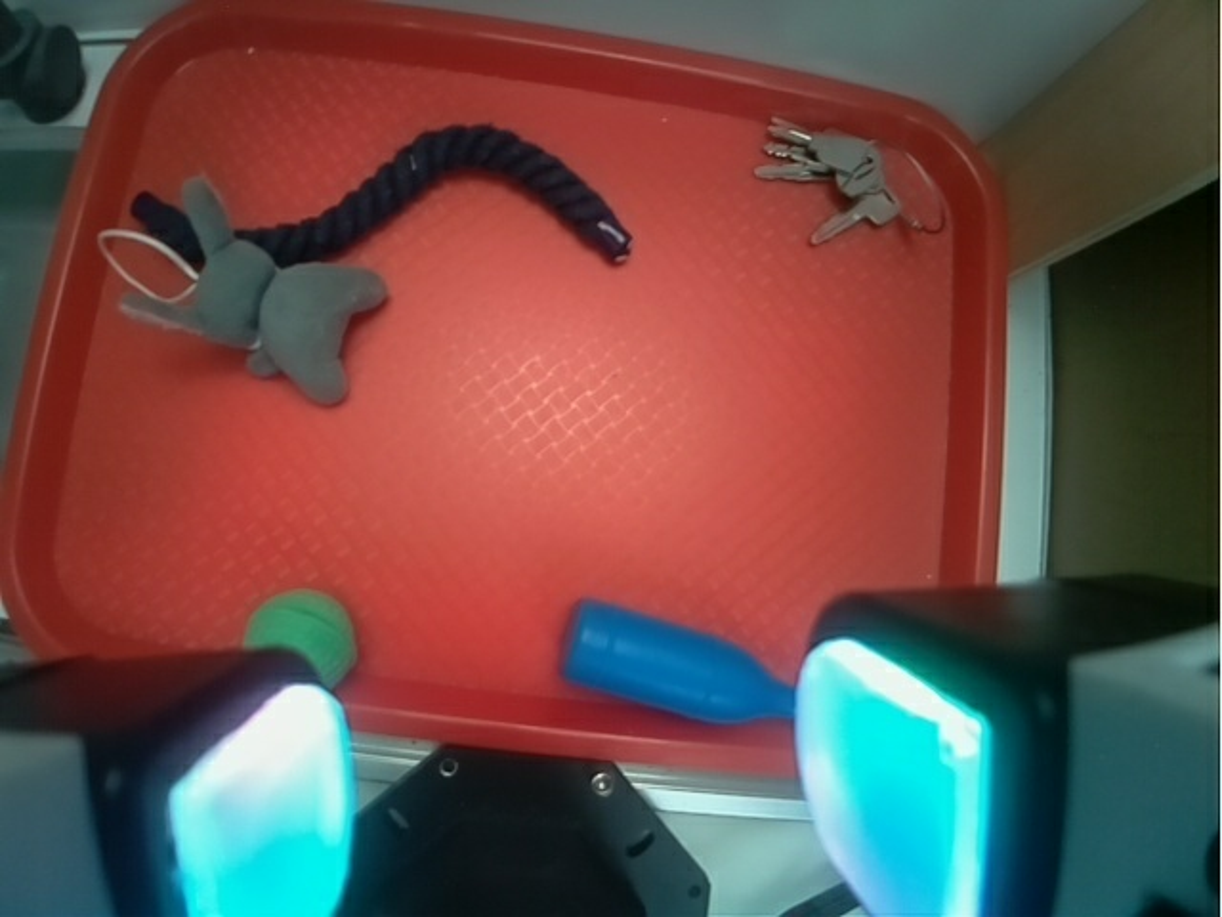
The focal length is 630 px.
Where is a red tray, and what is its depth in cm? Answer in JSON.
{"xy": [722, 430], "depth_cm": 27.0}
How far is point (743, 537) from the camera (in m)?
0.266
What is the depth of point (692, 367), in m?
0.272
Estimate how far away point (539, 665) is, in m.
0.254
